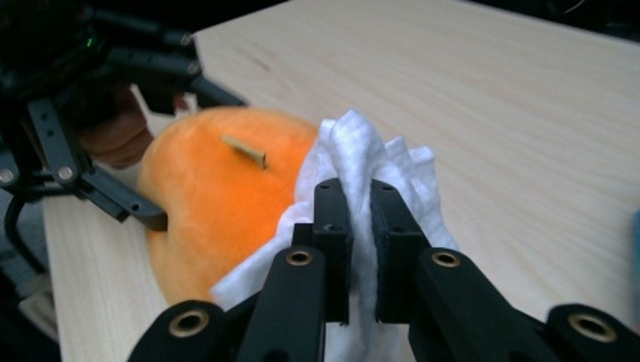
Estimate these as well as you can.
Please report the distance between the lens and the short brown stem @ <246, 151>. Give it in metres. 0.129 m
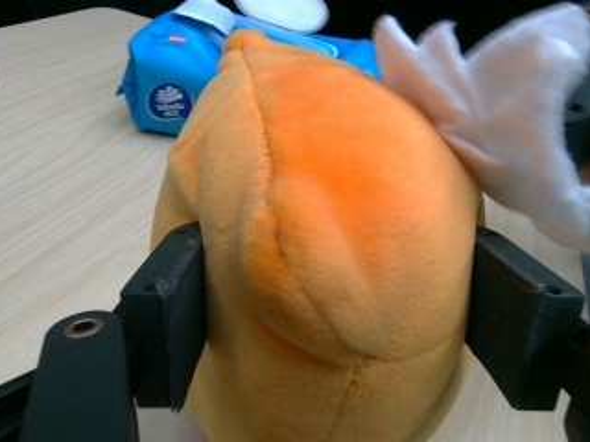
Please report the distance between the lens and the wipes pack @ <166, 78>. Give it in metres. 0.284 m
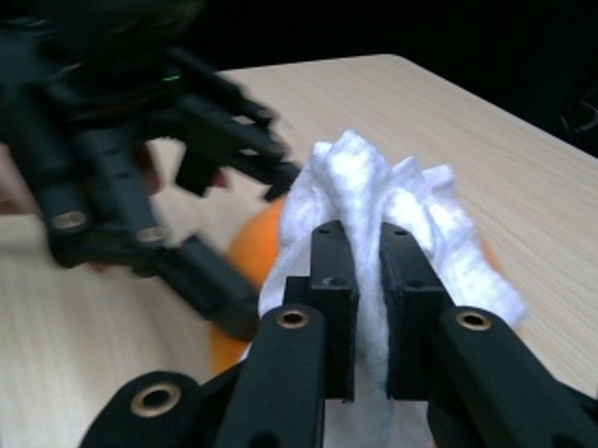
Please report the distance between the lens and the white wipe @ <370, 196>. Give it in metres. 0.108 m
